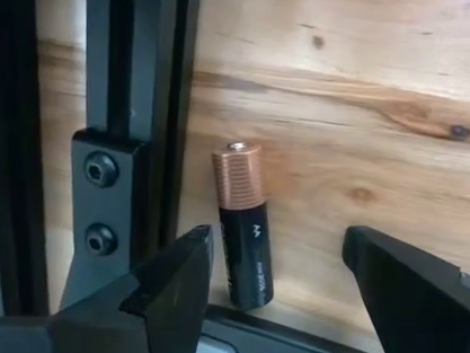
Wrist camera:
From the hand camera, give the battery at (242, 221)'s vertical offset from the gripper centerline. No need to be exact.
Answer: Up by 0.01 m
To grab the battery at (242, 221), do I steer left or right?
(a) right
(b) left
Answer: b
